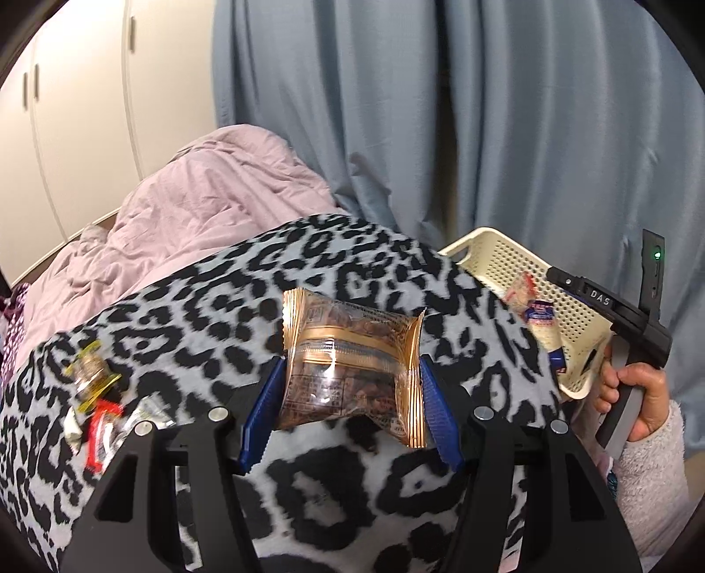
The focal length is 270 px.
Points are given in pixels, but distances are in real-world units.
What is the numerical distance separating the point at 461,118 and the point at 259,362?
45.5 centimetres

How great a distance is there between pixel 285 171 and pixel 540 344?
2.679 feet

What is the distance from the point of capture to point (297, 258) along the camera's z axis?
0.305 meters

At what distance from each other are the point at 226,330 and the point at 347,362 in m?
0.167

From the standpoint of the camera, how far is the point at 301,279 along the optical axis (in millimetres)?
280

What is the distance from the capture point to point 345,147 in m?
0.623

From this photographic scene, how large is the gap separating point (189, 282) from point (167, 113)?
1027mm

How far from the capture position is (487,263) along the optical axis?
470 mm

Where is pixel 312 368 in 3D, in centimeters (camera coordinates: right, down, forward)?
(-1.5, 3.0, 10.0)

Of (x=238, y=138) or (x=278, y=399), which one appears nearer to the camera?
(x=278, y=399)

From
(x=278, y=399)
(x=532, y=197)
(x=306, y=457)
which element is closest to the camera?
(x=278, y=399)

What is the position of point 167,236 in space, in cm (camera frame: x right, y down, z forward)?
(-49.1, -14.4, 59.4)

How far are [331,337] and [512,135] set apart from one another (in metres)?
0.430

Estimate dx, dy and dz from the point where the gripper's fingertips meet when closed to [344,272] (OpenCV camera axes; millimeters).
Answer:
(-7, -54, 159)

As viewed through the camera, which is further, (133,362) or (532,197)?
(532,197)

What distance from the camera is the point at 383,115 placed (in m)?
0.484

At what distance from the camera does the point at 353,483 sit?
144mm

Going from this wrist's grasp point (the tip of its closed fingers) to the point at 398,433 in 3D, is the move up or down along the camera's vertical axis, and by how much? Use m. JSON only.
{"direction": "down", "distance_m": 0.025}

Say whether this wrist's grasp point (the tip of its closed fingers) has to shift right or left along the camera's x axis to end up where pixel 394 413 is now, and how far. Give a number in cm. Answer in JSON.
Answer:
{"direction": "right", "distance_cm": 1.8}

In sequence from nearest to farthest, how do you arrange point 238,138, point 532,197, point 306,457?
1. point 306,457
2. point 532,197
3. point 238,138

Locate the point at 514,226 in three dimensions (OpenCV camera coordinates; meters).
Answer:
(0.321, -0.126, 0.451)

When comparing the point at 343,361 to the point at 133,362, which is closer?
the point at 343,361

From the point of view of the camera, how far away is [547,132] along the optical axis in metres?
0.302

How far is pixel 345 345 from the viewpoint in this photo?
106 mm

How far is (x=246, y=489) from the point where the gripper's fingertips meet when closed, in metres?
0.118

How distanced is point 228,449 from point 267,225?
639mm

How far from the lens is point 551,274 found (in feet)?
0.819
